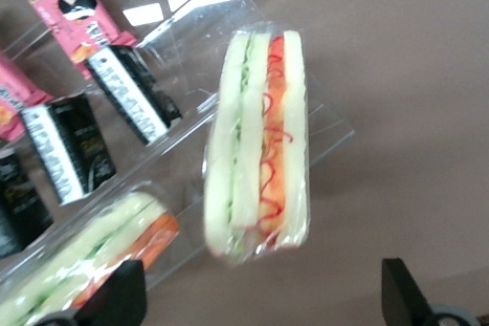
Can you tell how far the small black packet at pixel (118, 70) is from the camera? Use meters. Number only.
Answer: 0.282
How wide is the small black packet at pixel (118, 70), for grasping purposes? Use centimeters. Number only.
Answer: 3.4
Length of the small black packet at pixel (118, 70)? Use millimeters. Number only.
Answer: 72
